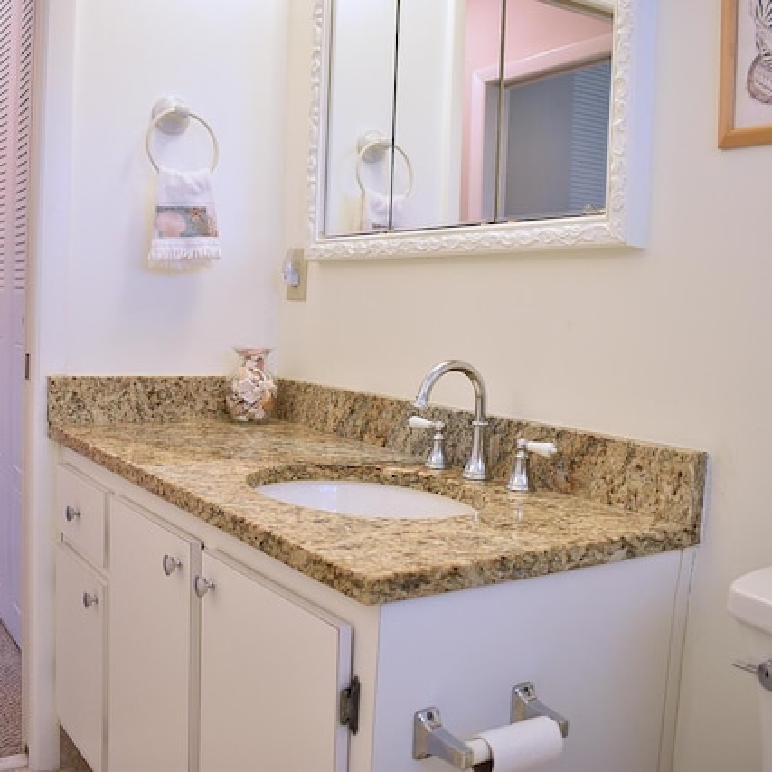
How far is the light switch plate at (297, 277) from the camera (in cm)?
206.6
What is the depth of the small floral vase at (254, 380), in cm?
201.0
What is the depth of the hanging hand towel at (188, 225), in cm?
195.6
